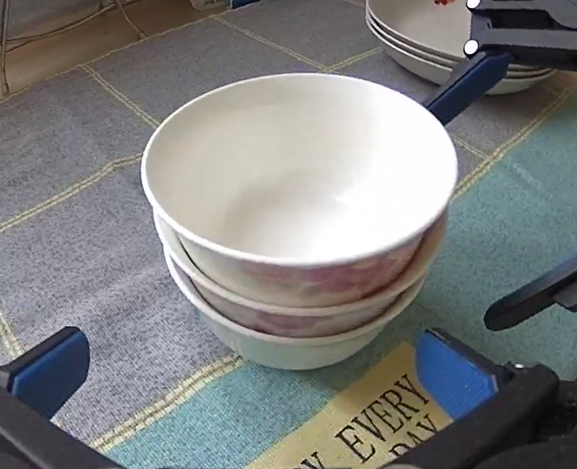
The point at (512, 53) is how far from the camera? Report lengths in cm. 20.4cm
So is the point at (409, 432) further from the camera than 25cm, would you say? nope
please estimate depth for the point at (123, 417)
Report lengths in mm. 202mm
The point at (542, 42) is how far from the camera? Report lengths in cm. 18.8cm
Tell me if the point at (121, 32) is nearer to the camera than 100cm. yep
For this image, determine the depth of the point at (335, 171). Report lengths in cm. 22.8cm
